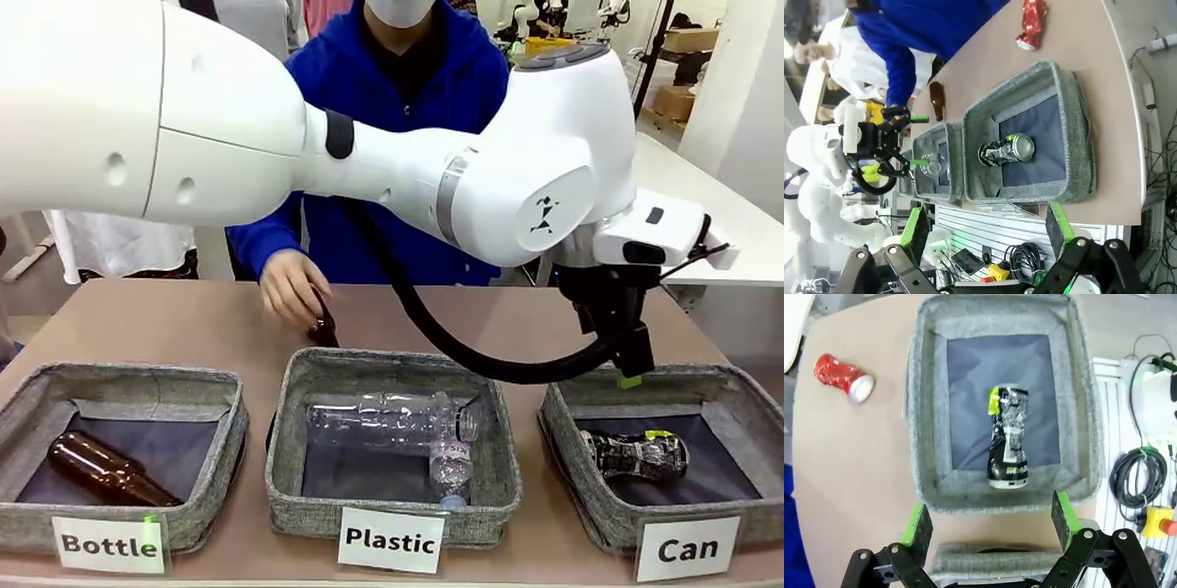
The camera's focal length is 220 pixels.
The segment joining the surface at (905, 180) and the red can seen at (1033, 21) has a length of 0.936m.
Looking through the camera, the surface at (915, 20) is about 0.664m away.
Comparing the red can seen at (1033, 21) with the basket seen at (1072, 122), the nearer to the camera is the basket.
